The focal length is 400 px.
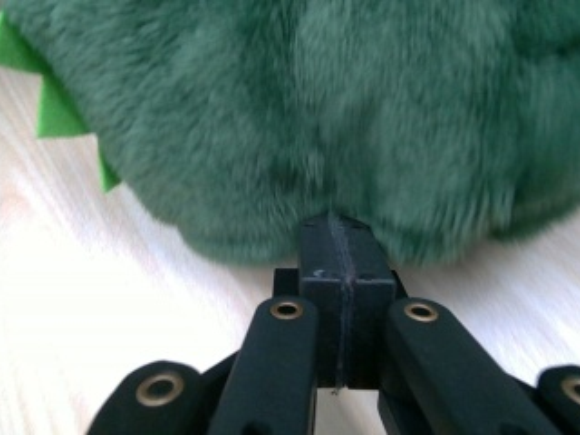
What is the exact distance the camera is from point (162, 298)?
12.3 centimetres

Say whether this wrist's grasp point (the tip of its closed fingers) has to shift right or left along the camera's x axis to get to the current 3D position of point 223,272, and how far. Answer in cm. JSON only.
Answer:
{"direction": "left", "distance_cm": 3.0}

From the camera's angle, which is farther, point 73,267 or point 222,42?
point 73,267

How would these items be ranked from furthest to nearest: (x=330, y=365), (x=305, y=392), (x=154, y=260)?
(x=154, y=260)
(x=330, y=365)
(x=305, y=392)

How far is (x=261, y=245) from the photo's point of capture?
0.306ft

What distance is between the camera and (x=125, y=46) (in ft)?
0.29

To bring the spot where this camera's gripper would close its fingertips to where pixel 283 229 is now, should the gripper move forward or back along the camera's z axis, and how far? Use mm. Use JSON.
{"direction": "back", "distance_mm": 22}

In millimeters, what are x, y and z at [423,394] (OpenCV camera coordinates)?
(18, 25, 54)

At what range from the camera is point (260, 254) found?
95 millimetres

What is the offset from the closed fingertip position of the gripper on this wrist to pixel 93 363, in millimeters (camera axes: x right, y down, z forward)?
(-68, 37, 5)

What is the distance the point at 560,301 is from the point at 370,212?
0.07 meters

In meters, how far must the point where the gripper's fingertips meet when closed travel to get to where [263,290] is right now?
0.02

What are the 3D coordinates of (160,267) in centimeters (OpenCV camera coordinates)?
(-4.2, 1.6, 12.8)

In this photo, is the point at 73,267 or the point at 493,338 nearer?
the point at 493,338

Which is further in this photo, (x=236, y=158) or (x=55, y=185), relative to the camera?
(x=55, y=185)

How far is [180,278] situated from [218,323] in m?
0.02

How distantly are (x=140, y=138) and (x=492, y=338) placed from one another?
0.10m

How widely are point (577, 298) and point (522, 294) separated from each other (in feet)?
0.05

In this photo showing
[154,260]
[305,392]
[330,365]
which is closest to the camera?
[305,392]

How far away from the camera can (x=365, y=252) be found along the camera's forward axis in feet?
0.26

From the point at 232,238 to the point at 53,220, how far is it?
0.09m

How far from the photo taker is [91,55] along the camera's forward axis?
90 mm

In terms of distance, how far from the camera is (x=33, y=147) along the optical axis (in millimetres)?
158

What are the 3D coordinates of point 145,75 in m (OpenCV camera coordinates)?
(-0.033, -0.033, 0.091)

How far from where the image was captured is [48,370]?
11.8 cm

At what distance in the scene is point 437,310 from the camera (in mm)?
69

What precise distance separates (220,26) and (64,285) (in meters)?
0.10
